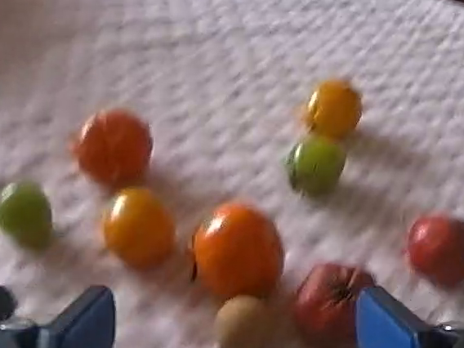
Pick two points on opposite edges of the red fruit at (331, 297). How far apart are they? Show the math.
Real span ≈ 3.2 cm
Edge pixels: (314, 346), (344, 265)
Span in the image = √((344 - 314)² + (346 - 265)²) = 86 px
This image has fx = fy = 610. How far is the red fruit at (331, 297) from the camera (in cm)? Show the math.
Depth = focal length · real span / span in the image = 610 · 3.2 / 86 = 22.7 cm
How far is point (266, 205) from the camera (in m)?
0.30
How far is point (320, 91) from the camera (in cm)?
34.3
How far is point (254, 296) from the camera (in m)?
0.23
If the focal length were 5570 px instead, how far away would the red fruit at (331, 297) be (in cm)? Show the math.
Depth = focal length · real span / span in the image = 5570 · 3.2 / 86 = 207.3 cm
